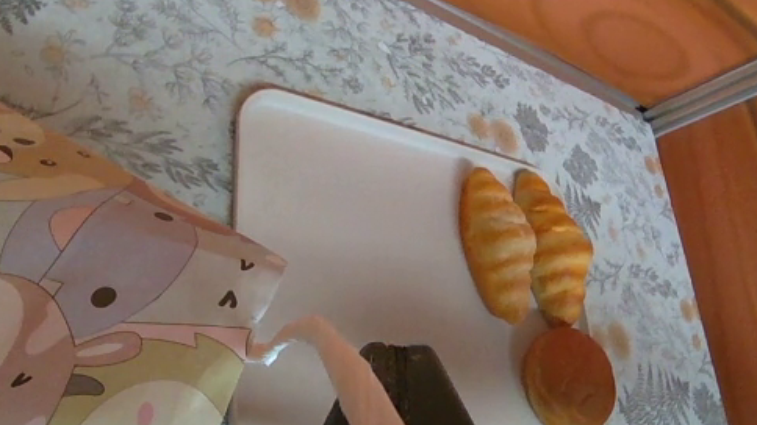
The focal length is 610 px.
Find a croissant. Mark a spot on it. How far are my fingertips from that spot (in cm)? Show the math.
Where the fingertips would meet: pixel (395, 372), depth ≈ 9.6 cm
Croissant: pixel (562, 261), depth ≈ 56.6 cm
Ahead = object depth - fingertip depth = 56.6 - 9.6 = 47.0 cm
Right of the fingertips ≈ 16.3 cm
Down from the fingertips ≈ 5.9 cm
Distance = sqrt(ahead^2 + right^2 + down^2) = sqrt(47.0^2 + 16.3^2 + 5.9^2) = 50.1 cm
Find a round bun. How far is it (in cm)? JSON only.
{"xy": [568, 382], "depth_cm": 50.8}
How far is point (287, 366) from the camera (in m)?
0.40
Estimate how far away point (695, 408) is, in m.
0.70
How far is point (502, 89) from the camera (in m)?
0.69
